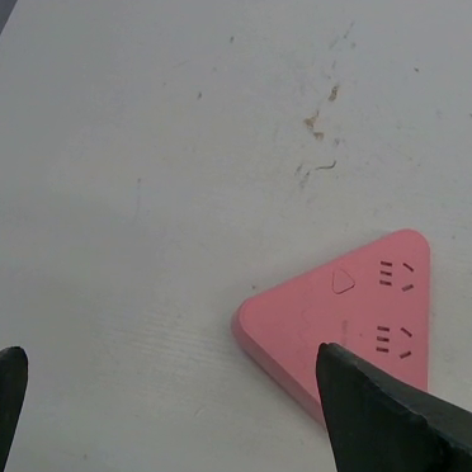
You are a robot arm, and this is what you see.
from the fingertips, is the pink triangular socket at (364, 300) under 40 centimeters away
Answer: Yes.
